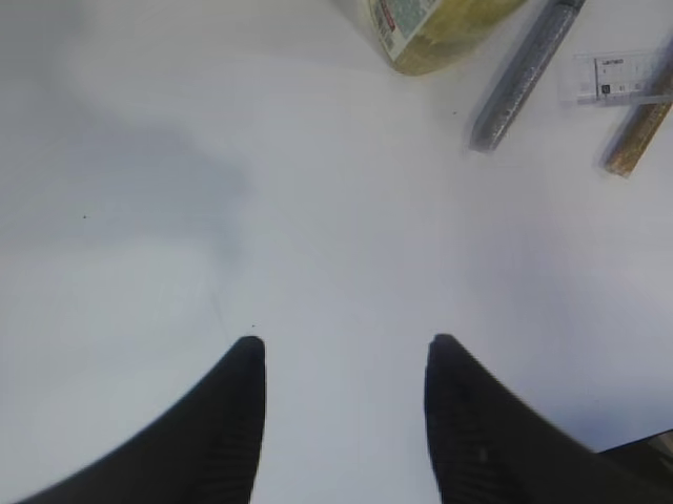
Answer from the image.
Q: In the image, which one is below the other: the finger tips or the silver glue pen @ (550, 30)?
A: In the image, the finger tips are below the silver glue pen @ (550, 30).
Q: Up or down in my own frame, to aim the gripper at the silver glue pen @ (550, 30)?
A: In the tool frame, pointing straight at the silver glue pen @ (550, 30) requires the gripper to move up.
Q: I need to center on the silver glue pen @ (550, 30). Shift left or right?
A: To bring the tool in line with the silver glue pen @ (550, 30), nudge it right.
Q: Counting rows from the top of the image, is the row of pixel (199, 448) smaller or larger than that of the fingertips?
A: The row number is larger for pixel (199, 448).
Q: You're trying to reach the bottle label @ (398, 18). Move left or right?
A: The lateral correction needed for the bottle label @ (398, 18) is to the right.
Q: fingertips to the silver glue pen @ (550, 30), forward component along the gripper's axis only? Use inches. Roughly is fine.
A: Ignoring sideways offset, the silver glue pen @ (550, 30) is ahead of the fingertips along the approach axis by 9in.
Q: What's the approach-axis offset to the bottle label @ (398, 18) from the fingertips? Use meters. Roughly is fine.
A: The forward offset of the bottle label @ (398, 18) from the gripper's fingertips along the gripper's pointing direction is 0.18m.
